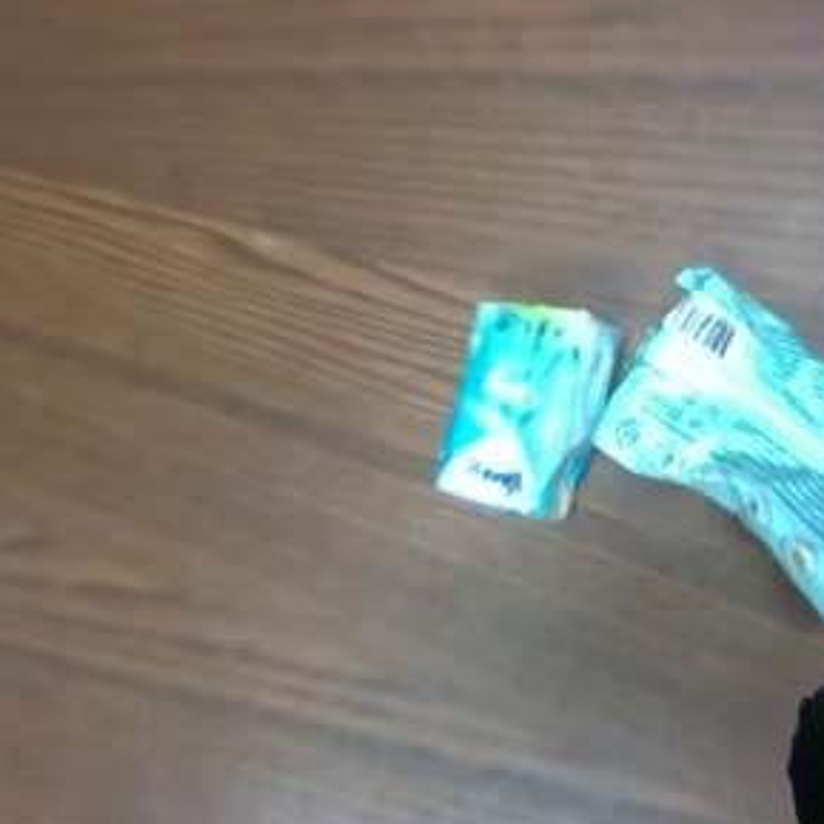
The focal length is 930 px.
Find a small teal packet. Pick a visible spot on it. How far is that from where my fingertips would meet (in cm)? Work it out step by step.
Where the fingertips would meet: pixel (352, 729), depth ≈ 9.5 cm
Small teal packet: pixel (543, 349), depth ≈ 33.3 cm
Ahead = object depth - fingertip depth = 33.3 - 9.5 = 23.8 cm
Right of the fingertips ≈ 6.8 cm
Down from the fingertips ≈ -4.9 cm
Distance = √(ahead² + right² + down²) = √(23.8² + 6.8² + (-4.9)²) = 25.2 cm
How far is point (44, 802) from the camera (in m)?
0.433
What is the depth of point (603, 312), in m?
0.359
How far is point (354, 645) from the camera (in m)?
0.386
